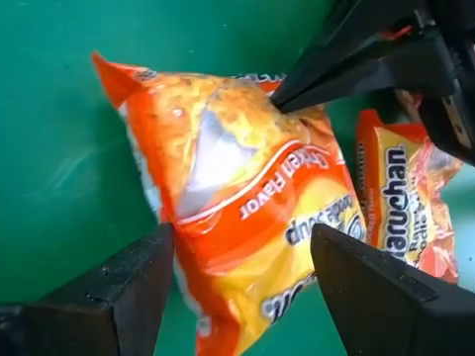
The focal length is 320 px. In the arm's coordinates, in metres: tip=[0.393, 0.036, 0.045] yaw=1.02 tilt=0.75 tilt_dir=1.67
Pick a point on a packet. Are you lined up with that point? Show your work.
Packet: pixel (232, 188)
Where the gripper would land if it went straight down: (231, 235)
Offset right in the image: about 0.003 m
Offset up in the image: about 0.017 m
Image right, in the arm's axes = (cos(yaw), sin(yaw)) = (cos(1.02), sin(1.02)) = (0.523, 0.852)
Image up, in the arm's axes = (-sin(yaw), cos(yaw)) = (-0.852, 0.523)
Move = offset right * image right + offset up * image up = 0.003 * (0.523, 0.852) + 0.017 * (-0.852, 0.523) = (-0.013, 0.011) m
New position = tip + move = (0.393, 0.036) + (-0.013, 0.011) = (0.380, 0.047) m
Length of the move = sqrt((-0.013)^2 + 0.011^2) = 0.017 m
Lined up (within 0.02 m)? 0.017 < 0.02, so yes
